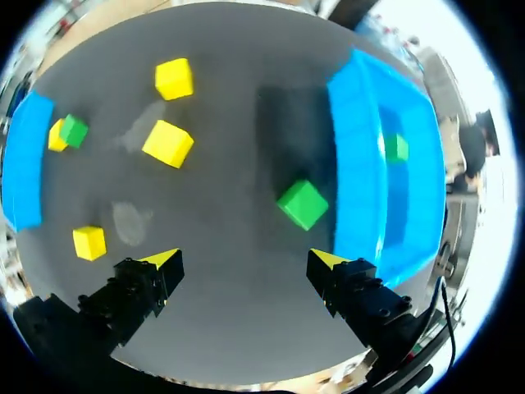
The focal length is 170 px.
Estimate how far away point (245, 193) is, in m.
0.158
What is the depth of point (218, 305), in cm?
15.7
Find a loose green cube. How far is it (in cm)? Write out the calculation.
Location: (303, 203)
Opposite edges: (290, 218), (317, 190)
Span in pixels = √((317 − 290)² + (218 − 190)²) = 39 px
Physical span ≈ 3.2 cm
Depth = focal length × physical span / span in pixels = 170 × 3.2 / 39 = 13.9 cm
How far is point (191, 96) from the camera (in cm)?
15.1
